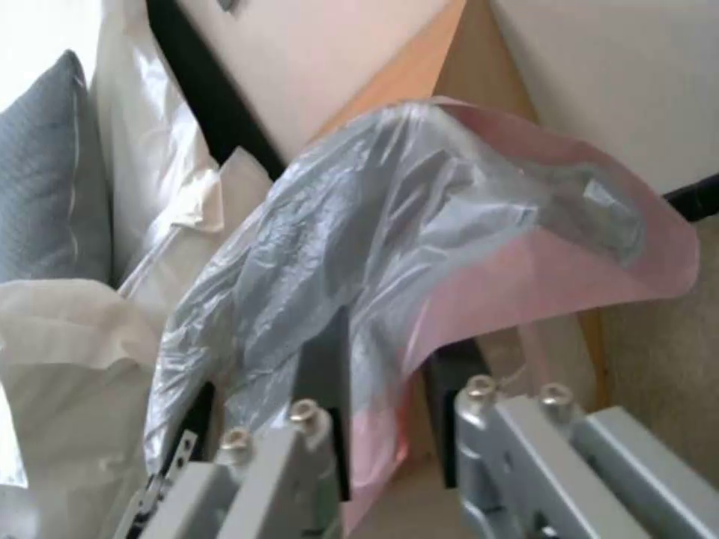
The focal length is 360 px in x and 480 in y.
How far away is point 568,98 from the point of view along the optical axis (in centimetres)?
57.3

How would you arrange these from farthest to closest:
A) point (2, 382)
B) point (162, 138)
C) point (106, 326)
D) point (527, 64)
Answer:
point (162, 138) → point (527, 64) → point (106, 326) → point (2, 382)

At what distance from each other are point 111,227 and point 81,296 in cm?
27.0

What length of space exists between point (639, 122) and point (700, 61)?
0.083 m

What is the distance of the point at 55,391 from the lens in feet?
1.301

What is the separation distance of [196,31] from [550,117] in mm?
686

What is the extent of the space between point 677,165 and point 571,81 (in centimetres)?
19.5

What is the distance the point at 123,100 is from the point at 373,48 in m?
0.468

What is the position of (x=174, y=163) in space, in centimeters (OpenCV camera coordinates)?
(-35.5, -15.6, 68.9)

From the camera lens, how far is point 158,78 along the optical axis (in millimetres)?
681

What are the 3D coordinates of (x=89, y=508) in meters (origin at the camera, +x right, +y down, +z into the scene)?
(-0.341, 0.223, 0.452)

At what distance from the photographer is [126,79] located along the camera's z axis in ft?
2.200

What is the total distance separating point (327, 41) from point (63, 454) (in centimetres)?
60.8

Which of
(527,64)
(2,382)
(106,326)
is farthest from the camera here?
(527,64)

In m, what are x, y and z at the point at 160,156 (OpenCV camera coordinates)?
(-0.379, -0.164, 0.684)

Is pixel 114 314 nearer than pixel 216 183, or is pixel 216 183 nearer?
pixel 114 314

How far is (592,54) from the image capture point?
0.529 metres

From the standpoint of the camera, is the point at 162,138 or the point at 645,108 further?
the point at 162,138

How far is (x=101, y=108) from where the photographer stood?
0.657m

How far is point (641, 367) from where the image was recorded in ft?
1.772

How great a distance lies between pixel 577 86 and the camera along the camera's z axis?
1.833 feet

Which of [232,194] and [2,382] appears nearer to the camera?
[2,382]

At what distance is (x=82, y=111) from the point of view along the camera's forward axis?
627mm
